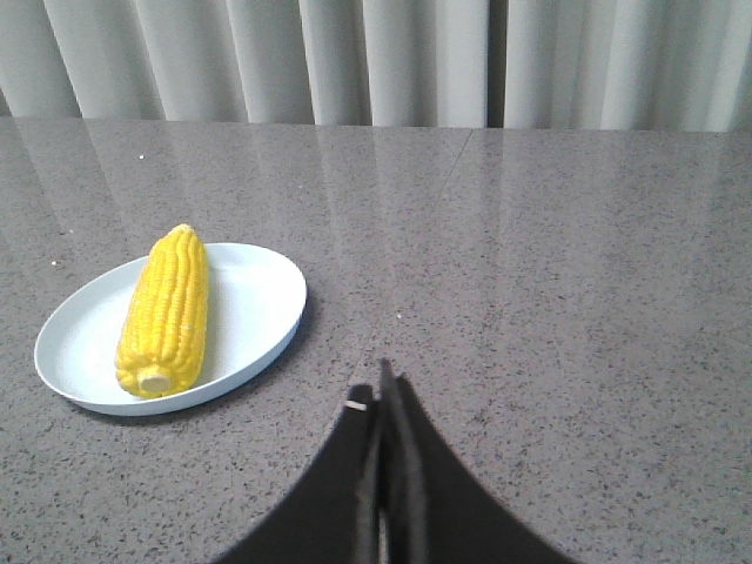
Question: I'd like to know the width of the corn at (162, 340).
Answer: ~2.0 inches

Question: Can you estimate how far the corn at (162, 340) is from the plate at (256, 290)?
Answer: ~4.6 inches

